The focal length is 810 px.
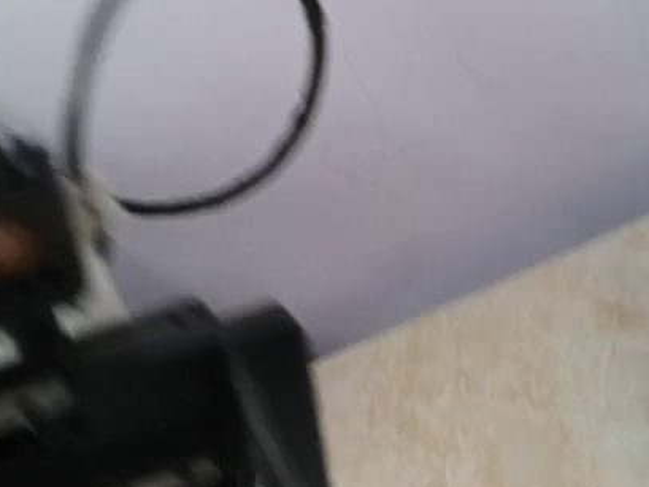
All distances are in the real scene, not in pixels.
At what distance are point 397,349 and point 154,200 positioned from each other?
24.5 cm

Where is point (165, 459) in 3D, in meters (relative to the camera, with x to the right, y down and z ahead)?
(-0.047, 0.064, 0.236)

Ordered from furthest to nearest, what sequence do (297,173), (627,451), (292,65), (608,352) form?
(297,173)
(292,65)
(608,352)
(627,451)

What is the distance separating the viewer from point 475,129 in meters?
0.650

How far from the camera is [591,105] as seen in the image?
635 millimetres

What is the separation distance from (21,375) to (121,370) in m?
0.032

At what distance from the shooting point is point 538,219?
0.700 m

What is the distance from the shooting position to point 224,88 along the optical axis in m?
0.630

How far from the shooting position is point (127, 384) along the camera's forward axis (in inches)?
8.51

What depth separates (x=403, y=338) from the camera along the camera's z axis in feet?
2.271

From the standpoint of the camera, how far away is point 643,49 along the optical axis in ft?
1.989

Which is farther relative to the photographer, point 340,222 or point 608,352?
point 340,222

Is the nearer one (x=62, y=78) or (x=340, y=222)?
(x=62, y=78)

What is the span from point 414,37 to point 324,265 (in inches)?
9.00

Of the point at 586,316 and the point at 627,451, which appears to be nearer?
the point at 627,451

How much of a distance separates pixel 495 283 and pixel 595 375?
0.641 ft

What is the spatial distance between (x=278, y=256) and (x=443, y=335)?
0.539 feet

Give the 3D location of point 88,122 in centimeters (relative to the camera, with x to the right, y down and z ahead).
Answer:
(-19.4, -9.8, 64.8)

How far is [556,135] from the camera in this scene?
0.652 metres

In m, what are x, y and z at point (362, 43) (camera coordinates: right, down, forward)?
(0.029, -0.153, 0.607)

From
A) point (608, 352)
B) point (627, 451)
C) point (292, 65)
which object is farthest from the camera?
point (292, 65)

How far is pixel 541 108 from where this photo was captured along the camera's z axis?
63.8cm

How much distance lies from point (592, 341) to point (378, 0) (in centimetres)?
30.0
